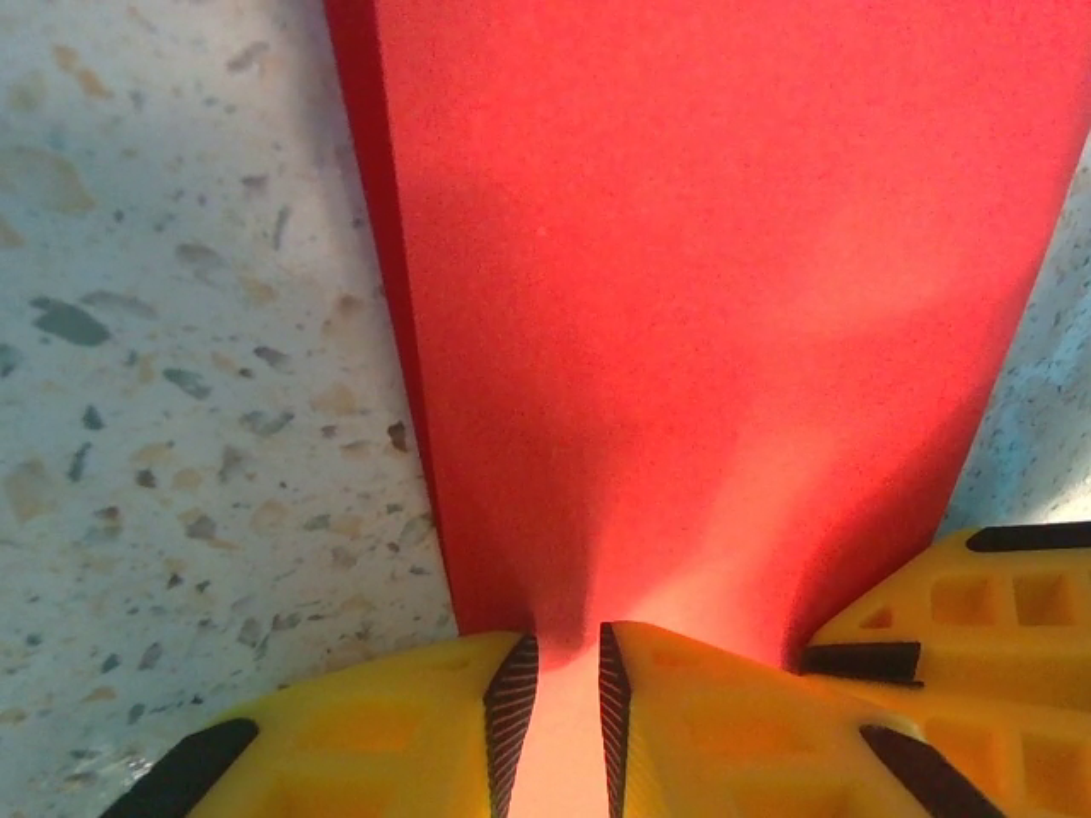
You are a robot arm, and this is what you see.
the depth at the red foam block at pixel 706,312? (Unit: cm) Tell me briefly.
I'd say 8.2 centimetres.
